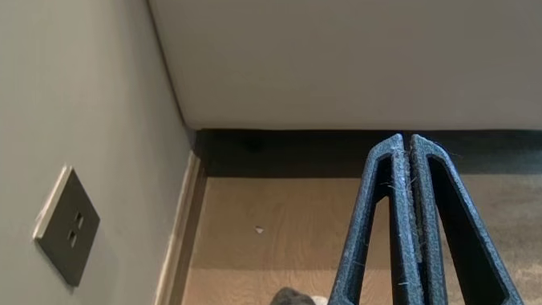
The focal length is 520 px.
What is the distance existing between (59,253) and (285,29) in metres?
0.435

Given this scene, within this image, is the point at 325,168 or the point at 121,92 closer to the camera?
the point at 121,92

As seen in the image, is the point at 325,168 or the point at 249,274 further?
the point at 325,168

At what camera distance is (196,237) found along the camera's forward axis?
3.183ft

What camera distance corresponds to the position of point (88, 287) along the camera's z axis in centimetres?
58.8

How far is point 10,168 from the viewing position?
45.5 cm

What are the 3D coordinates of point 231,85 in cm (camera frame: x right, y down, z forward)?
(-6.1, -10.6, 86.8)

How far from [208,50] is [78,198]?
34.4cm

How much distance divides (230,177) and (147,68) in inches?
13.53

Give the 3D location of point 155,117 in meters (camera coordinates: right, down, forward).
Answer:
(-0.166, -0.050, 0.818)

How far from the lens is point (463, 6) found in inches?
28.70

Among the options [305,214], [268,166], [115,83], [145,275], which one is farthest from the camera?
[268,166]

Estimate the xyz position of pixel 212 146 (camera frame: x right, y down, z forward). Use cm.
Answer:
(-11.8, -1.0, 112.0)

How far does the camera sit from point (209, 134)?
44.17 inches

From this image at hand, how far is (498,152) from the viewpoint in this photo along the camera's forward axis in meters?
1.039

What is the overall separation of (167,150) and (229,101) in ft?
0.416

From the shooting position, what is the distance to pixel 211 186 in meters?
1.054

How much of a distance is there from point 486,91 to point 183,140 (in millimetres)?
527

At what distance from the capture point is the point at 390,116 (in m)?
0.890

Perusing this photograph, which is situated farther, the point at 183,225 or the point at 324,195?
the point at 324,195

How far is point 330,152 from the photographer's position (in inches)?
42.83

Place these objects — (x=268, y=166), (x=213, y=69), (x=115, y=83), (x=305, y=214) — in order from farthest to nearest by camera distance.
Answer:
(x=268, y=166) → (x=305, y=214) → (x=213, y=69) → (x=115, y=83)

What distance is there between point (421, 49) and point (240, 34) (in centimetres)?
27.1
